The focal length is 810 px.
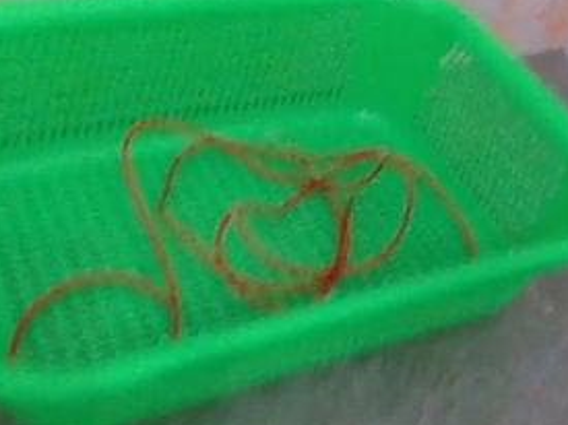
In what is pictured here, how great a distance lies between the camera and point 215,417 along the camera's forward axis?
413mm

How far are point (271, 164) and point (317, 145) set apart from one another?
43 millimetres

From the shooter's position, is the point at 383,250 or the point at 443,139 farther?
the point at 443,139

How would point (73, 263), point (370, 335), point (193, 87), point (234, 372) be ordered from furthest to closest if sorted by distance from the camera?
point (193, 87), point (73, 263), point (370, 335), point (234, 372)

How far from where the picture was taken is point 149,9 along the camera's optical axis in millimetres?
500

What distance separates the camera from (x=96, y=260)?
1.543 ft

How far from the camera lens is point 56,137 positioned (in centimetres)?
52.1

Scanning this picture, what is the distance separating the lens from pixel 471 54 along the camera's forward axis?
0.54m

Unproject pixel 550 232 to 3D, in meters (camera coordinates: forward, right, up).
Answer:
(0.481, 0.161, -0.012)

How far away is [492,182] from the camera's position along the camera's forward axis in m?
0.53

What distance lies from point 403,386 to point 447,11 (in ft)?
0.86

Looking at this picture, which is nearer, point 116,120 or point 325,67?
point 116,120

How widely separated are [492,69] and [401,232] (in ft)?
0.40

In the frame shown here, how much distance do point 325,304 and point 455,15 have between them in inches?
11.11

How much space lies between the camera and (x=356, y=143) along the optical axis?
22.97 inches

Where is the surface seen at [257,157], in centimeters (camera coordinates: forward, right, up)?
(55.2, -1.7, 3.6)

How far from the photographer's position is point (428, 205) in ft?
1.79

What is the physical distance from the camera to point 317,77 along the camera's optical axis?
1.922 feet

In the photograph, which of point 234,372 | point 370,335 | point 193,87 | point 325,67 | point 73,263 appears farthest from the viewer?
point 325,67

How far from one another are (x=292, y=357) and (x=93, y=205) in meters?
0.17

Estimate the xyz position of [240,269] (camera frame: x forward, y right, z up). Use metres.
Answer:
(0.482, -0.025, -0.034)

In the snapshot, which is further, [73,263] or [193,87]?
[193,87]

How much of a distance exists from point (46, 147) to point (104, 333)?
14.4cm
